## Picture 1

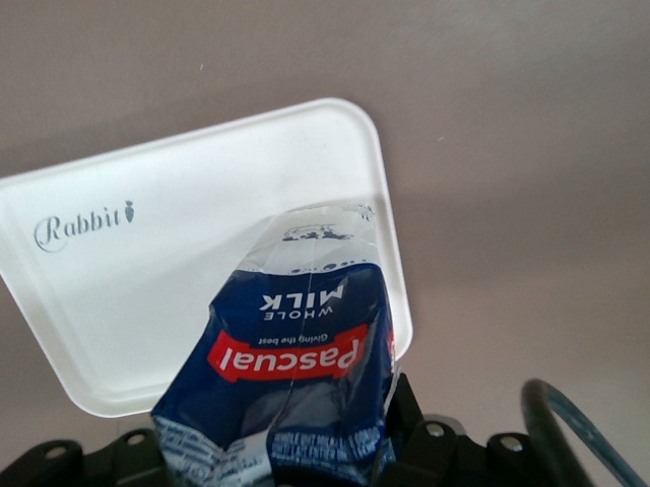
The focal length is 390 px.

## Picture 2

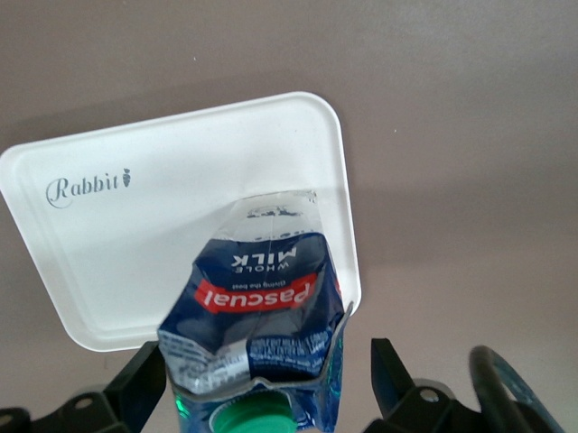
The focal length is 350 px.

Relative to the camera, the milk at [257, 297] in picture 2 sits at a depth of 14.0cm.
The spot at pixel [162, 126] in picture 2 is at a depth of 29.2cm.
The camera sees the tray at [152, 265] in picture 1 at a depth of 30.8cm.
